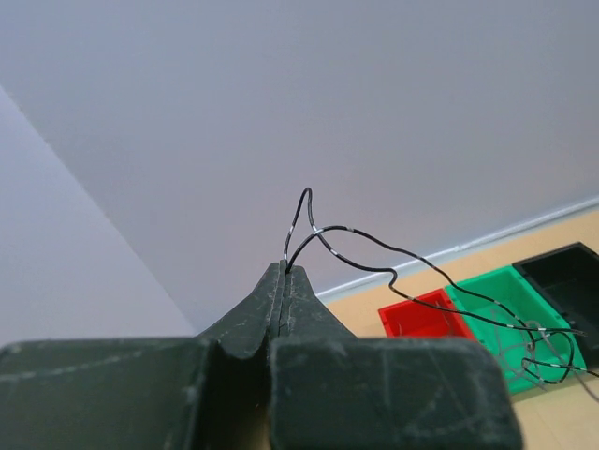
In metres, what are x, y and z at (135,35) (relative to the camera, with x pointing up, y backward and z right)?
(0.286, -0.531, -0.245)

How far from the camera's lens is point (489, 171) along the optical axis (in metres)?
0.725

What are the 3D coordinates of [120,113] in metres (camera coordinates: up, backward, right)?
(0.188, -0.587, -0.294)

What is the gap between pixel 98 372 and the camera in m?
0.033

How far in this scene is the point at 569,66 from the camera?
629 millimetres

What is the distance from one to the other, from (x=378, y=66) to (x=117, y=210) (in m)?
0.527

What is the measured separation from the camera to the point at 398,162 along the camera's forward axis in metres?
0.691

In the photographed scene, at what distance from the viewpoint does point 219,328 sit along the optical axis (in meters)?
0.083

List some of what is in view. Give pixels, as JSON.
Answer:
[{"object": "dark wire", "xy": [348, 231]}]

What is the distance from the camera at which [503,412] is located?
1.20 inches

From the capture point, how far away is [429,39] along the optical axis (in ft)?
1.908

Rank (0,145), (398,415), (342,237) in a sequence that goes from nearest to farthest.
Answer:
(398,415) → (0,145) → (342,237)

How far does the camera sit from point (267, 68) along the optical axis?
0.577 m

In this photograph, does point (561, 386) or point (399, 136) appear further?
point (399, 136)

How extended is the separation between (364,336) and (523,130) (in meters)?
0.492

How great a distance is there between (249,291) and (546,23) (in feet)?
2.404

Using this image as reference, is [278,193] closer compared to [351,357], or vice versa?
[351,357]

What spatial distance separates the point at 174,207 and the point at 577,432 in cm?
70.4
